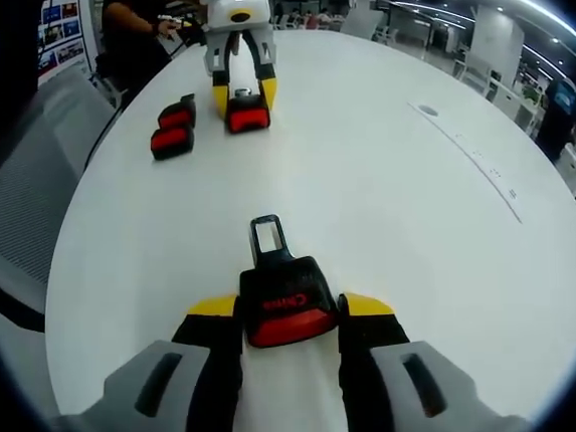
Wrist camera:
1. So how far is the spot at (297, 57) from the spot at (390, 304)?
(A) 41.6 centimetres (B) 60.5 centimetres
B
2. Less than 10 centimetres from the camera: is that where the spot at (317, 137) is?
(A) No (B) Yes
A
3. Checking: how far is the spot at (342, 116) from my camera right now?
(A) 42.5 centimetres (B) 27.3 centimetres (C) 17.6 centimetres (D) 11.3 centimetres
B
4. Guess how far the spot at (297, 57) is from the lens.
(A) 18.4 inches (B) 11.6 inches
A
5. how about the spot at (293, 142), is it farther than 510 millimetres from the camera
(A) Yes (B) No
B
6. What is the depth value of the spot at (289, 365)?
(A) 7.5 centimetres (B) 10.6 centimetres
B
